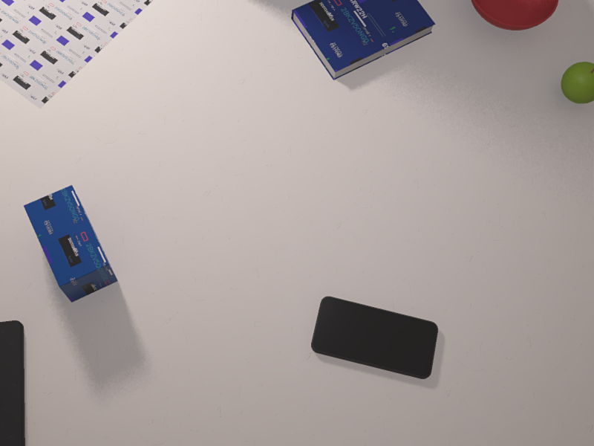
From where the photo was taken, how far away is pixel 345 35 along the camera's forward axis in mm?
1057

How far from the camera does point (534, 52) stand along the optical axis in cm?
109.8

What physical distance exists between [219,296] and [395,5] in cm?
50.6

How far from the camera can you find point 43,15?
41.51 inches

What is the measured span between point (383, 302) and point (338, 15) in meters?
0.427

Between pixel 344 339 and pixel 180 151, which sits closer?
pixel 344 339

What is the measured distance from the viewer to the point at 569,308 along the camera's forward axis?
956 millimetres

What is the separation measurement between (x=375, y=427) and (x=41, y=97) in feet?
2.054

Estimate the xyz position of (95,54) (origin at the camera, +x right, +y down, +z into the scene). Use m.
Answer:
(-0.286, -0.239, 1.038)

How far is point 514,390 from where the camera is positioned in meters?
0.912

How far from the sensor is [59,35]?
3.428 feet

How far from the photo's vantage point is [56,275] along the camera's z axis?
84.8cm

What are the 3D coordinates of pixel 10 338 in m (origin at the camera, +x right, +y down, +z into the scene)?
(-0.343, 0.138, 0.875)

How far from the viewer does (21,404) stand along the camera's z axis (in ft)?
2.790

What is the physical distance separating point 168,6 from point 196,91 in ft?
0.489

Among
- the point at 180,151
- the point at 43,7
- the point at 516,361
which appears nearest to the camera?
the point at 516,361

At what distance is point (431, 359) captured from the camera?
2.983 feet

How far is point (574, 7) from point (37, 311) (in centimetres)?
90.2

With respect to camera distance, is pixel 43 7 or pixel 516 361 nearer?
pixel 516 361

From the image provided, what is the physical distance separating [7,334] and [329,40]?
23.06 inches

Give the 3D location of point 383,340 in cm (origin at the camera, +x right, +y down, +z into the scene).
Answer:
(10.8, 14.7, 91.3)

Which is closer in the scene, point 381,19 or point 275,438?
point 275,438

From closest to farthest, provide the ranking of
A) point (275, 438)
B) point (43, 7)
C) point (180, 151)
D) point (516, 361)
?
1. point (275, 438)
2. point (516, 361)
3. point (180, 151)
4. point (43, 7)
